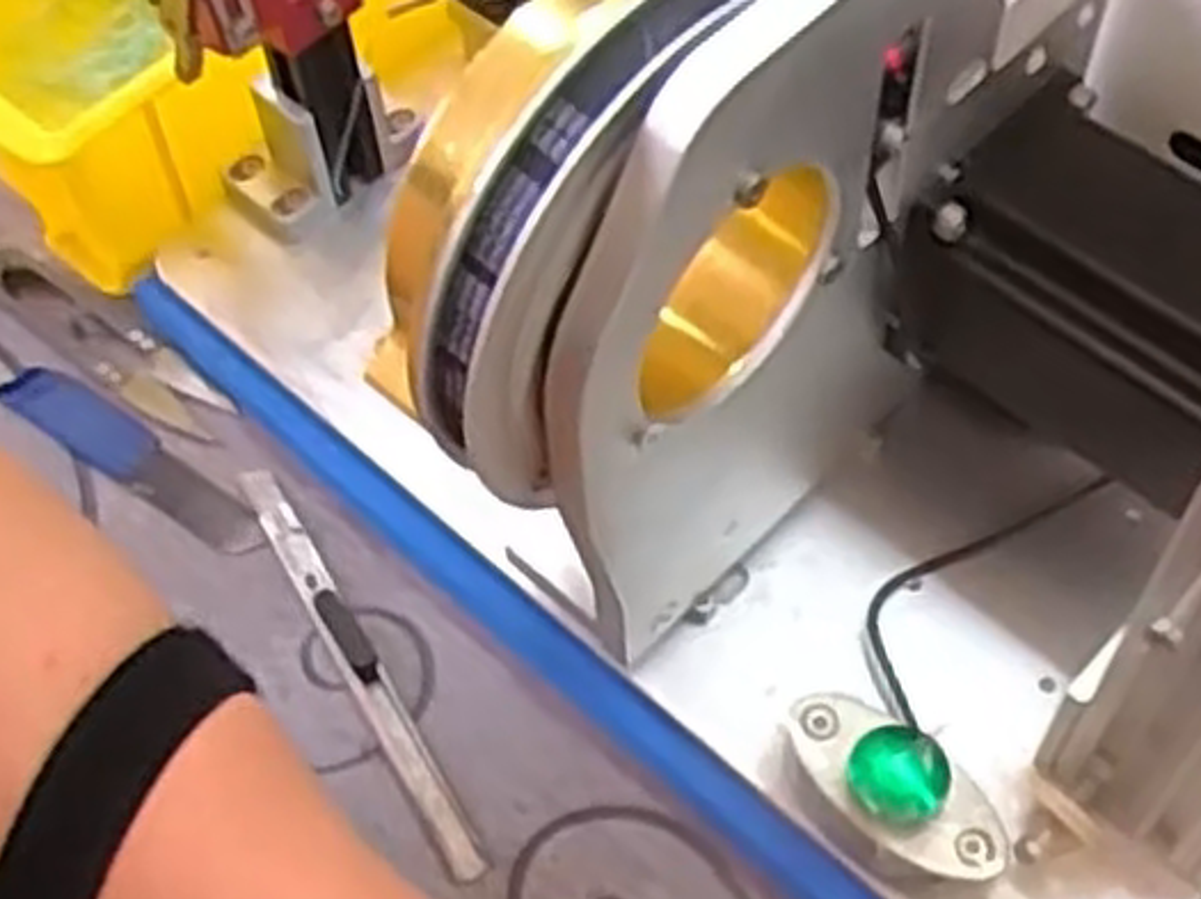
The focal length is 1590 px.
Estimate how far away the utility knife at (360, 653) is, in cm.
45.0
